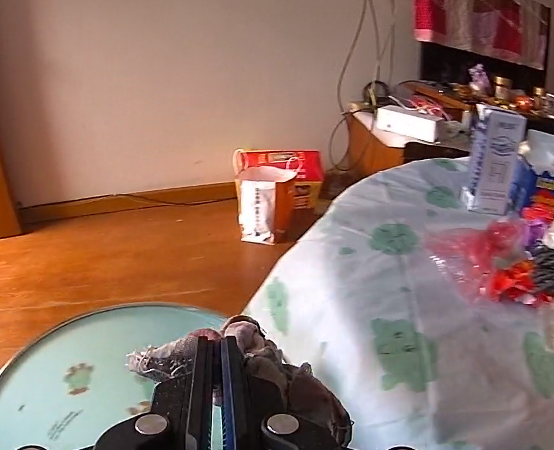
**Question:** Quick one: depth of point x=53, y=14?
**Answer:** about 1259 millimeters

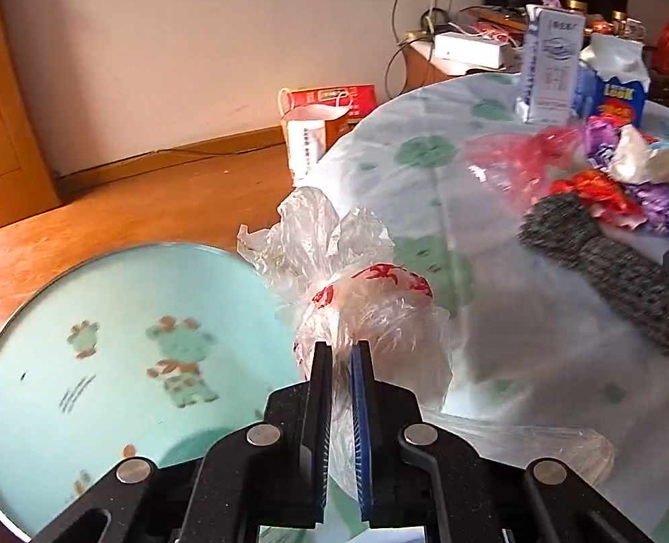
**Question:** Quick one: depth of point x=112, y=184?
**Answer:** about 1614 millimeters

